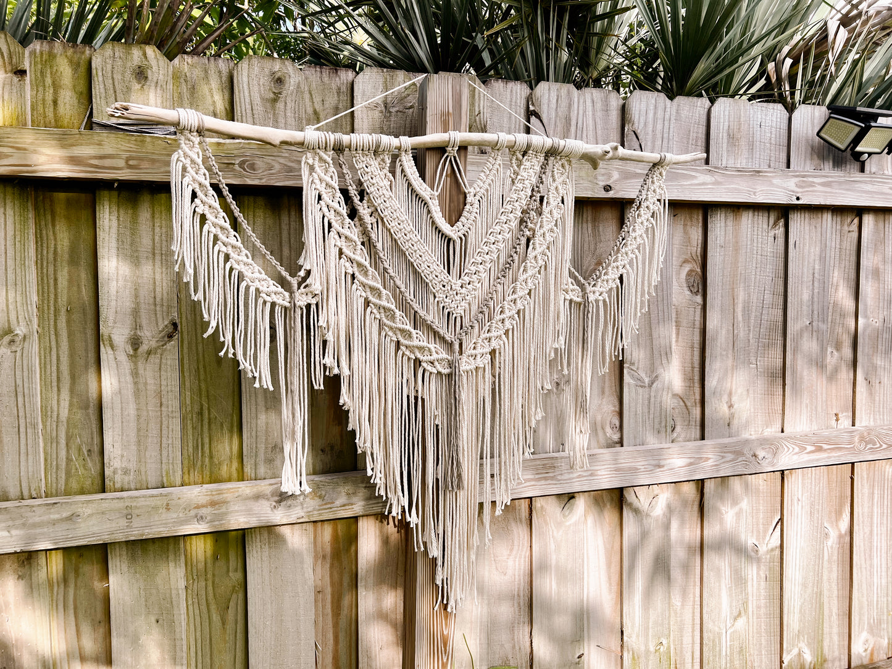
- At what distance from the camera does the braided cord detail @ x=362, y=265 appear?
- 1.45 m
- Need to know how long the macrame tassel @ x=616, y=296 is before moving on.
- 0.59 m
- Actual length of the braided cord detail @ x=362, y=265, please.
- 0.41 m
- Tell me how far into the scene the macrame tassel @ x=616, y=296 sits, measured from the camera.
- 1.65 m
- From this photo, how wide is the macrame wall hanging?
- 0.95 m
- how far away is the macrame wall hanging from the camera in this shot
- 1.50 m
